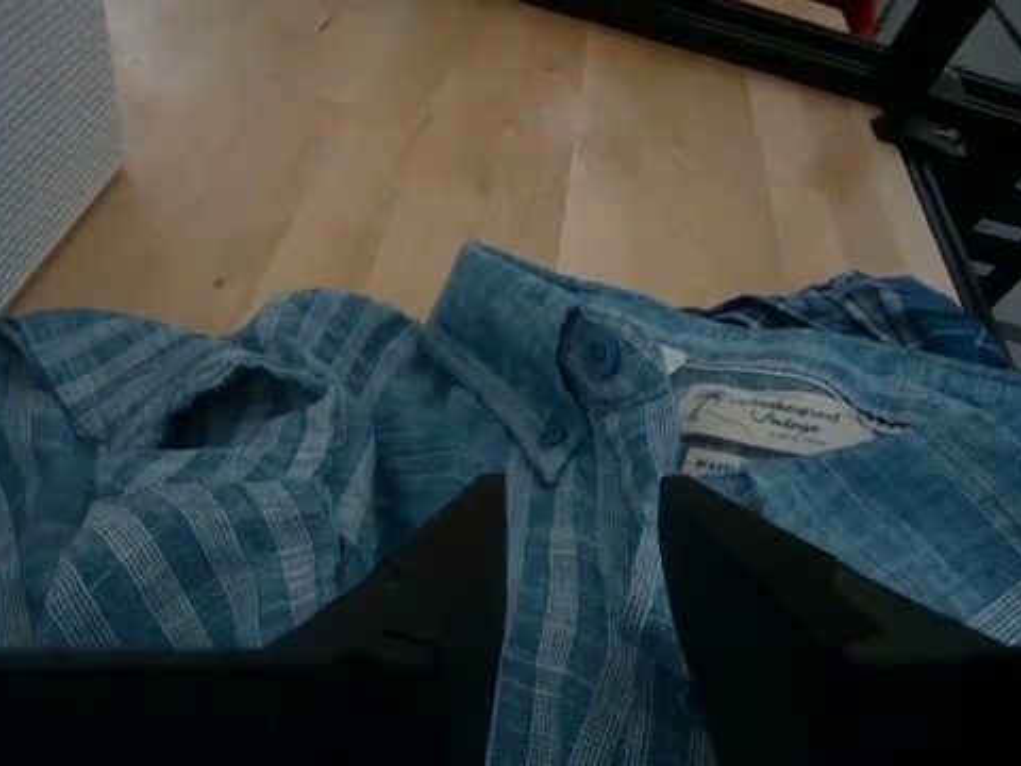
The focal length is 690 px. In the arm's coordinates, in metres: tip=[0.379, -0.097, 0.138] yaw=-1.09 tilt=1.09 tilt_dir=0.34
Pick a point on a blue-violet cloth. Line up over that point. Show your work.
Blue-violet cloth: at (994, 467)
Spot straight below the gripper: (504, 646)
Gap right in the image ≈ 0.095 m
Gap up in the image ≈ 0.026 m
Image right, in the arm's axes = (cos(yaw), sin(yaw)) = (cos(-1.09), sin(-1.09)) = (0.462, -0.887)
Image up, in the arm's axes = (-sin(yaw), cos(yaw)) = (0.887, 0.462)
Move = gap right × image right + gap up × image up = 0.095 × (0.462, -0.887) + 0.026 × (0.887, 0.462) = (0.067, -0.072) m
Goal = tip + move = (0.379, -0.097) + (0.067, -0.072) = (0.446, -0.169) m
Length of the move = √(0.067² + (-0.072)²) = 0.098 m
Lined up before moving (within 0.02 m)? 0.098 ≥ 0.02, so no
